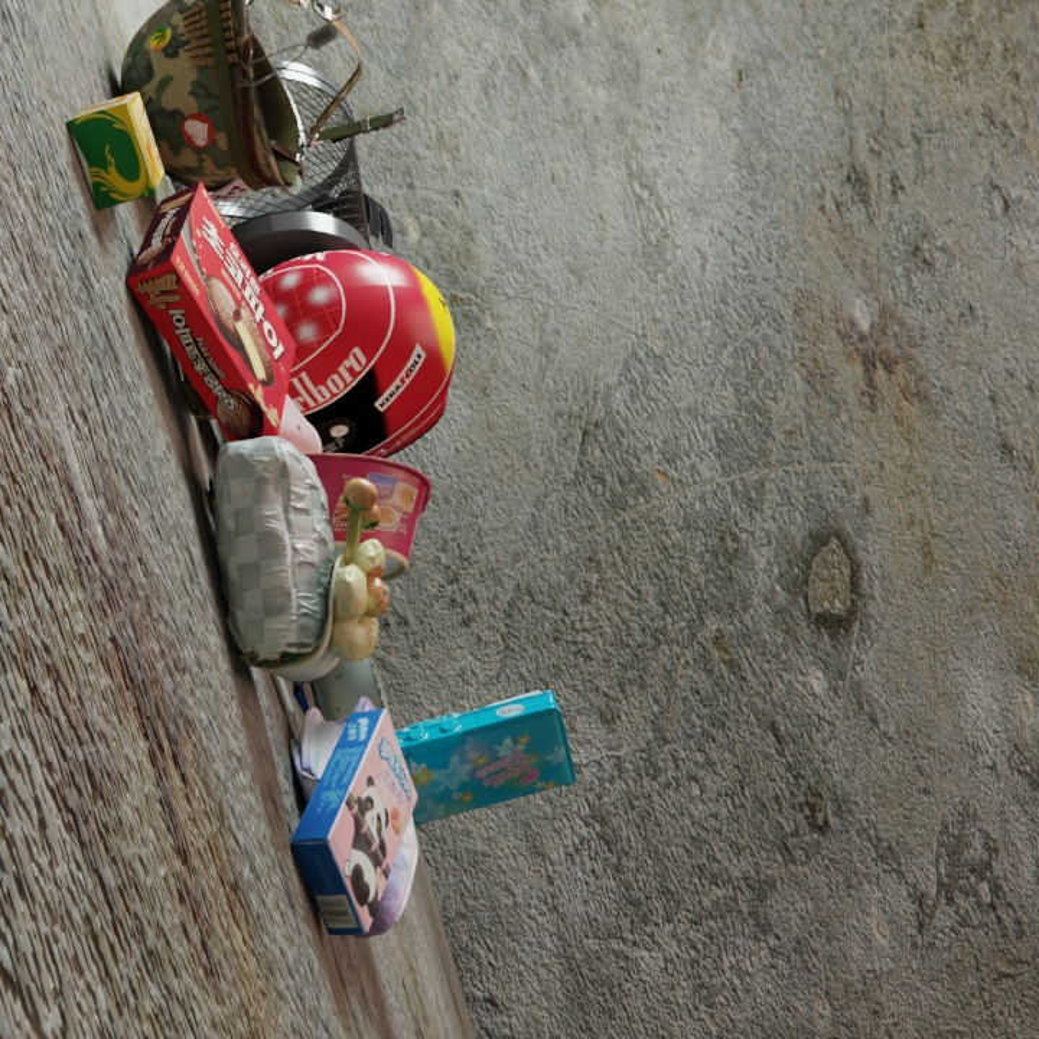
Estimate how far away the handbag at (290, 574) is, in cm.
93.6
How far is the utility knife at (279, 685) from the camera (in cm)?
105.7
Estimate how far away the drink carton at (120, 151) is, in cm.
89.8
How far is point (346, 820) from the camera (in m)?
1.048
